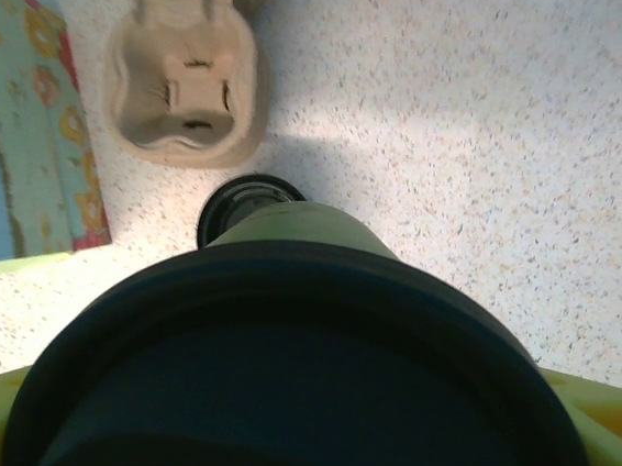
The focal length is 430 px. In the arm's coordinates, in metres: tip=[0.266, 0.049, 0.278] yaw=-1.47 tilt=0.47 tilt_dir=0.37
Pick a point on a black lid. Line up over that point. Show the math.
Black lid: pixel (298, 391)
Where the gripper would land: (320, 260)
Error right in the image ≈ 0.008 m, after correcting for the viewing angle (in raw pixels, the point is left of the landing spot)
Error up in the image ≈ 0.014 m, after correcting for the viewing angle (in raw pixels, the point is below the landing spot)
Image right, in the arm's axes = (cos(yaw), sin(yaw)) = (cos(-1.47), sin(-1.47)) = (0.101, -0.995)
Image up, in the arm's axes = (-sin(yaw), cos(yaw)) = (0.995, 0.101)
Move = error right × image right + error up × image up = 0.008 × (0.101, -0.995) + 0.014 × (0.995, 0.101) = (0.015, -0.007) m
New position = tip + move = (0.266, 0.049) + (0.015, -0.007) = (0.281, 0.042) m
Length of the move = √(0.015² + (-0.007)²) = 0.017 m
Already lined up (within 0.02 m)? 0.017 < 0.02, so yes
